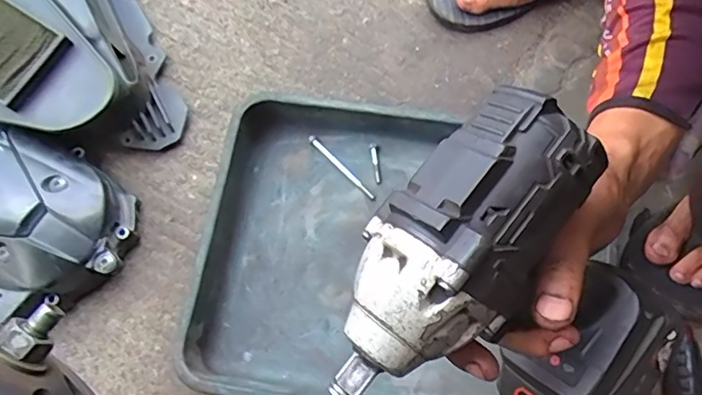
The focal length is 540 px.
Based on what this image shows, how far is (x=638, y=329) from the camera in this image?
298mm

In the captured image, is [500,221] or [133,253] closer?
[500,221]

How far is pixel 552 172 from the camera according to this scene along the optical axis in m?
0.20

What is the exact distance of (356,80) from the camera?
0.57 m

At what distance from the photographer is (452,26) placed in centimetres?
55.2

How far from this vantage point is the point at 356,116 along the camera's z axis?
0.53 m

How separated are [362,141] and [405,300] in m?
0.35

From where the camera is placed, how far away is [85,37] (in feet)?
1.71

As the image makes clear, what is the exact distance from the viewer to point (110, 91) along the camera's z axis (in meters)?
0.50

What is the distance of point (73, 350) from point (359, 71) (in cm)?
38.6

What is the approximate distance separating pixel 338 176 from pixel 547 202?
0.34 m

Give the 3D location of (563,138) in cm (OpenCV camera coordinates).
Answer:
(8.4, -2.3, 20.7)

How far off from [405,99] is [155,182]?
26.7 centimetres

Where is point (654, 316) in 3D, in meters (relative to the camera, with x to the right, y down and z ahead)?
(0.178, 0.070, 0.301)

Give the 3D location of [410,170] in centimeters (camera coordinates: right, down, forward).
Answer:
(6.0, -2.6, 53.3)

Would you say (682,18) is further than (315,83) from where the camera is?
No

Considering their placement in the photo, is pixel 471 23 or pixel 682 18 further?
pixel 471 23

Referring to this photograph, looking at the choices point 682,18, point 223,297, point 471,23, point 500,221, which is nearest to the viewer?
point 500,221

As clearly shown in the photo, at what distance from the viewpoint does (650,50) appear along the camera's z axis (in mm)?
319

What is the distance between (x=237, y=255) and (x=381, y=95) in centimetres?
21.5

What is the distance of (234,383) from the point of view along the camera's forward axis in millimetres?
450

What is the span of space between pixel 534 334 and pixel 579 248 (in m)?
0.05

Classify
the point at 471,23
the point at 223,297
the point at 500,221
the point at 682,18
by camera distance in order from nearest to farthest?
the point at 500,221 → the point at 682,18 → the point at 223,297 → the point at 471,23
